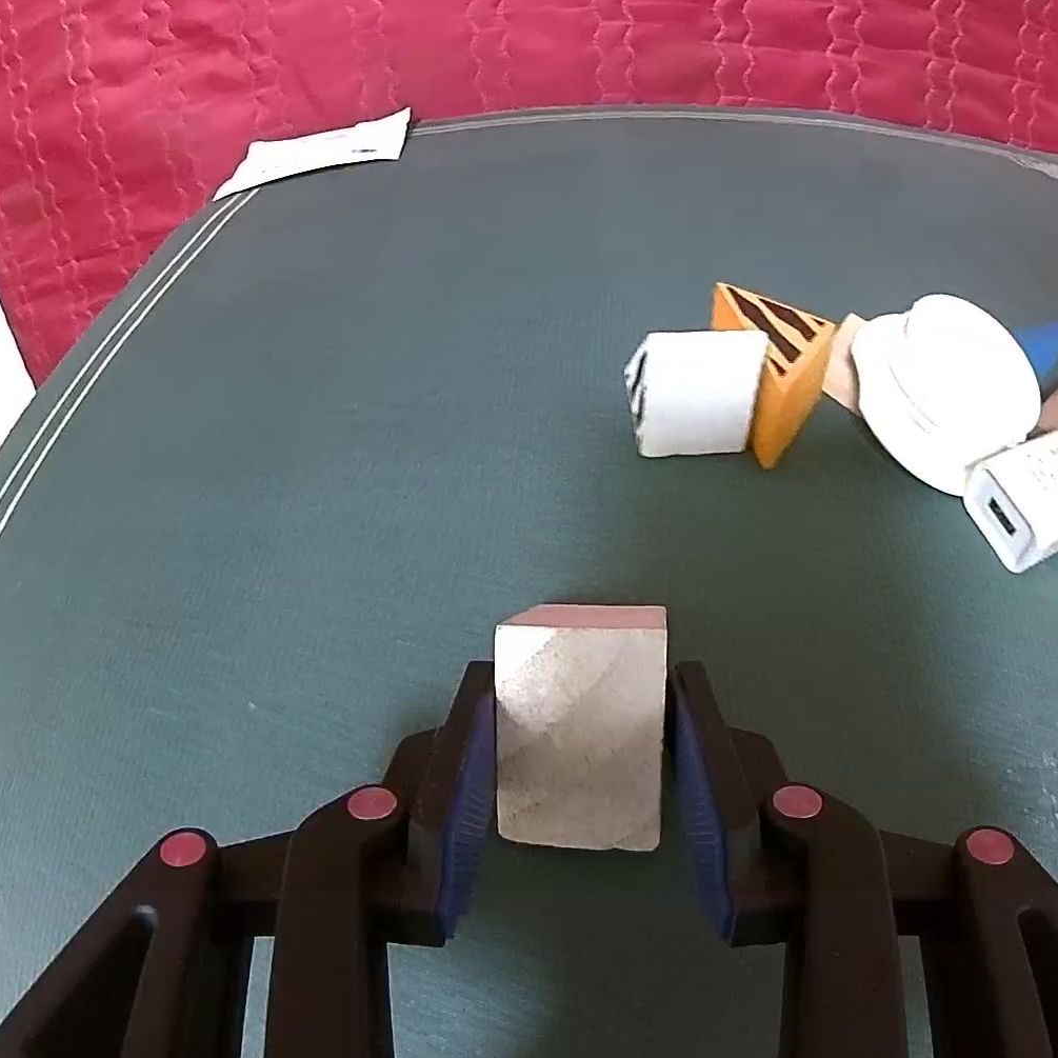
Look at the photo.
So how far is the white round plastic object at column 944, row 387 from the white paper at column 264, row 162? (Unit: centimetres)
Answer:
49.6
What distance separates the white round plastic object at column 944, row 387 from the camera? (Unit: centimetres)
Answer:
15.7
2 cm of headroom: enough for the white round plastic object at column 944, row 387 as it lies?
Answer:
No.
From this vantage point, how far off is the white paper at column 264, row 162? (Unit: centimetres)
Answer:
41.0
